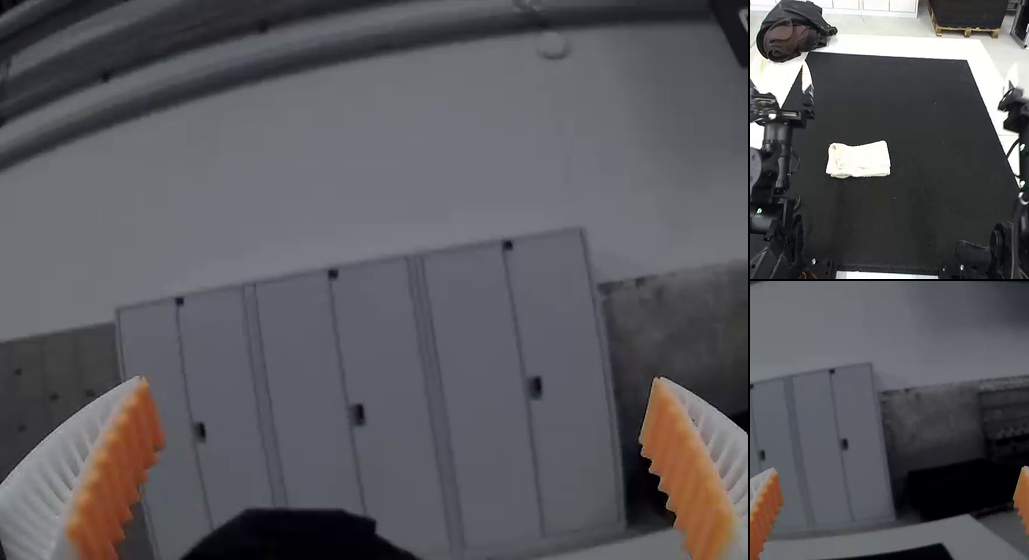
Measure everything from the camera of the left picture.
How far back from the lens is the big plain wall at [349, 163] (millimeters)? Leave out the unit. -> 4048
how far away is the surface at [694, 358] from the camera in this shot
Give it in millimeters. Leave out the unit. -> 3911
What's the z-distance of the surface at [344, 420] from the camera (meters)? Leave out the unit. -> 3.574
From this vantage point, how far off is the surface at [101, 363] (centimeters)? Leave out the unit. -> 379.7
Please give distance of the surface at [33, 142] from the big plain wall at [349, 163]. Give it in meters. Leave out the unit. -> 2.663
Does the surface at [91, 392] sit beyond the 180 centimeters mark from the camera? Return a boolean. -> True
